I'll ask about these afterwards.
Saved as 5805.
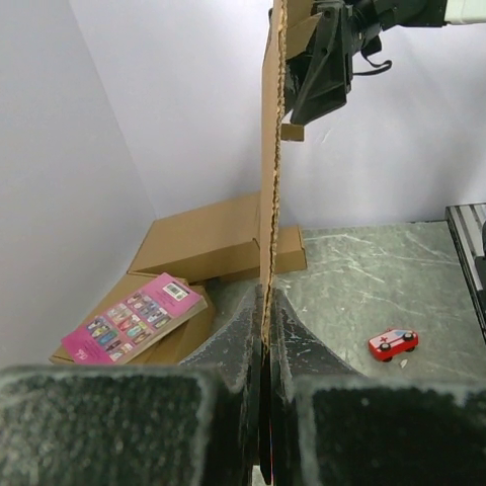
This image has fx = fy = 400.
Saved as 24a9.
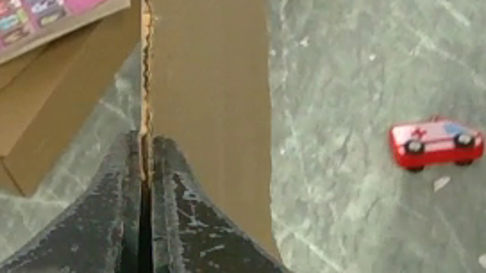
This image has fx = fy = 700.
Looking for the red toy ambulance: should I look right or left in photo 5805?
right

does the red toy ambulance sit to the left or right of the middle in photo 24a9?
right

